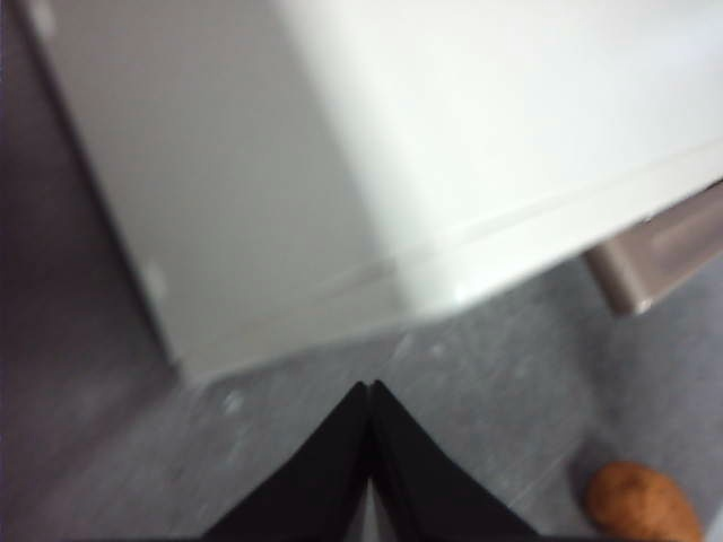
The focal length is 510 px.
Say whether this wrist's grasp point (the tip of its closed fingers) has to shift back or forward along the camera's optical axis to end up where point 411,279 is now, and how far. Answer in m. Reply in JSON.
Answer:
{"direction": "back", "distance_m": 0.025}

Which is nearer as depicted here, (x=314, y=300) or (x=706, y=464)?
(x=314, y=300)

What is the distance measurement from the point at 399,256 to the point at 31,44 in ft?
0.898

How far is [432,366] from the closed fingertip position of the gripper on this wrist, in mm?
233

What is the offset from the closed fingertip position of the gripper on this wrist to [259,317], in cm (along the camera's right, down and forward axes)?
(-3.4, -1.6, 3.2)

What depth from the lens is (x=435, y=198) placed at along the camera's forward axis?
0.100 m

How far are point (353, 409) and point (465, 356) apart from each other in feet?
0.901

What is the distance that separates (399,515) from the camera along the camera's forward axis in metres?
0.078

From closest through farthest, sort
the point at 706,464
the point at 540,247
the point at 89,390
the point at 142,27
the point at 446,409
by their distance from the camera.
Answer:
the point at 540,247, the point at 142,27, the point at 89,390, the point at 446,409, the point at 706,464

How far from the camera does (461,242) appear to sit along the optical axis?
3.97 inches

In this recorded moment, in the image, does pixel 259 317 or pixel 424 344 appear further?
pixel 424 344

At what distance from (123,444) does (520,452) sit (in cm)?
26.2

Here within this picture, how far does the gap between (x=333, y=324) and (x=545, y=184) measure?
60 millimetres

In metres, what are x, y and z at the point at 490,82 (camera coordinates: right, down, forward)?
(0.028, -0.044, 0.120)

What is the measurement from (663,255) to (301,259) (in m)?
0.116

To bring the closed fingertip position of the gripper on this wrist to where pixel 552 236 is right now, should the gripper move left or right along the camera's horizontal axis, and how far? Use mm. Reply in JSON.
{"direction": "right", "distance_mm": 40}

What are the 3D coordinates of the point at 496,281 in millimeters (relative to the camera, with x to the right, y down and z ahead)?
(26, 2, 104)

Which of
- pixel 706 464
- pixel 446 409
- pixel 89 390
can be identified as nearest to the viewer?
pixel 89 390

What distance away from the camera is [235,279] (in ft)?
0.514

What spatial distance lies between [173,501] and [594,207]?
8.93 inches

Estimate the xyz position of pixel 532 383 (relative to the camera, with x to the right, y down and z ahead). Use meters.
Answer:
(0.126, 0.086, 0.397)

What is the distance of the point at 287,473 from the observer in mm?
83

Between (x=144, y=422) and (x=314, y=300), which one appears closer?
(x=314, y=300)

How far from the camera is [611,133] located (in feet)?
0.470

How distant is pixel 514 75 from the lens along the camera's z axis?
0.125 meters

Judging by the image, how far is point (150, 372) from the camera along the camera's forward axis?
25.5 cm

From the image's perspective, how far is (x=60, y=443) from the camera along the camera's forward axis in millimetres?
227
